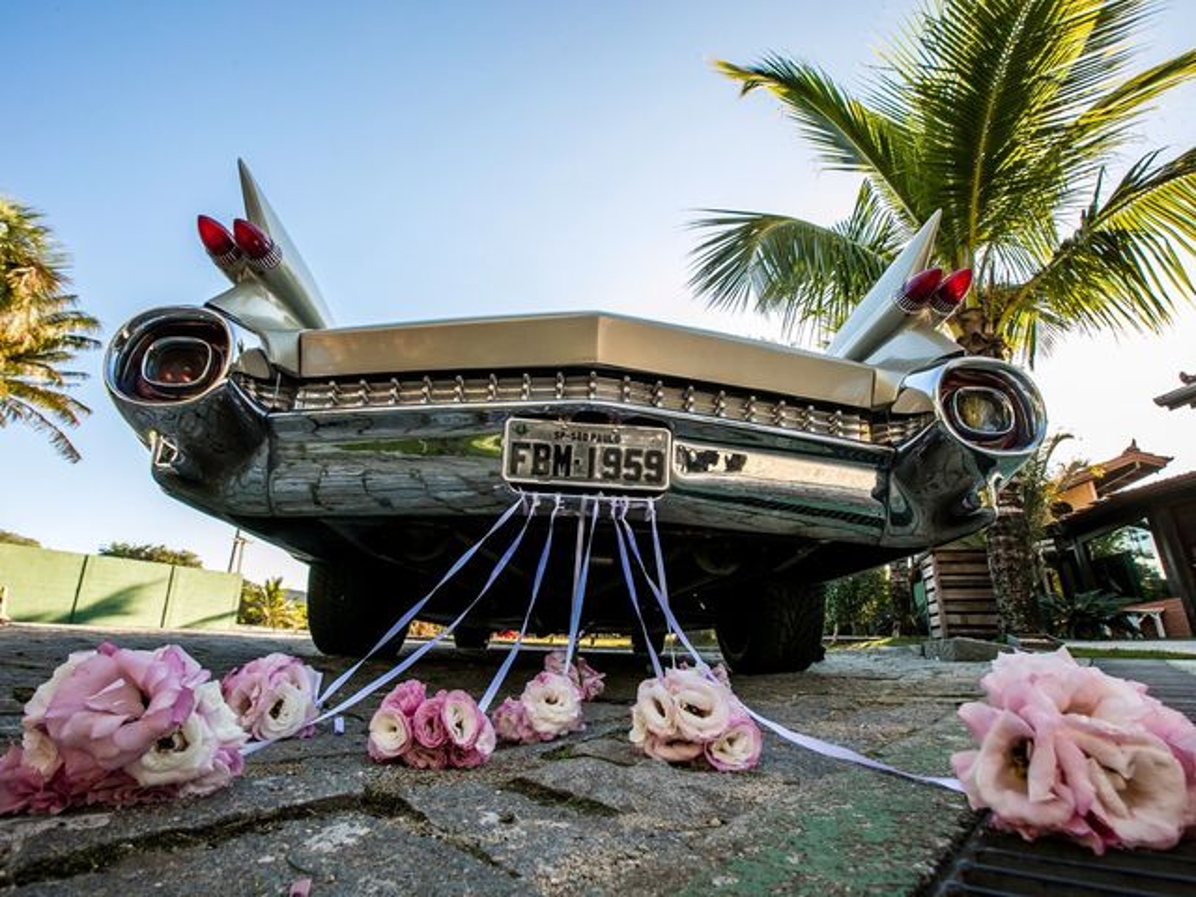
Operator: i need the depth for the license plate
Options: 0.89 meters | 3.26 meters | 0.47 meters | 1.70 meters
Robot: 1.70 meters
Operator: Quick question, how long is the license plate?
Options: 0.58 meters | 0.36 meters | 0.92 meters
Robot: 0.36 meters
Operator: The chrome grille length?
Options: 0.81 meters | 0.40 meters | 1.63 meters | 0.20 meters
Robot: 1.63 meters
Operator: How far into the scene is the chrome grille, counting from the camera?
Options: 3.82 meters | 1.80 meters | 8.08 meters
Robot: 1.80 meters
